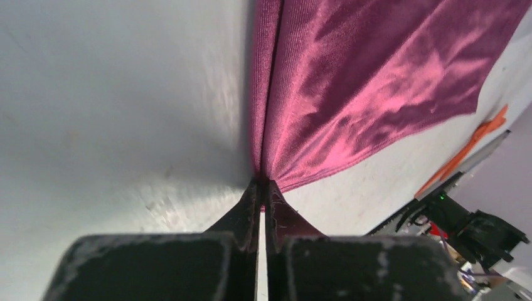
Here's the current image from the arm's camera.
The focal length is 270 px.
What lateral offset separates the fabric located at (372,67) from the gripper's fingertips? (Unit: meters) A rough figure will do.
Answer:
Right by 0.06 meters.
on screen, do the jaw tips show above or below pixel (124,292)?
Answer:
Above.
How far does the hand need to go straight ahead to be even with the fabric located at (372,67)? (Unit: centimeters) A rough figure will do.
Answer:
4 centimeters.
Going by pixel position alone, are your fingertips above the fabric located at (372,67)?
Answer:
No.
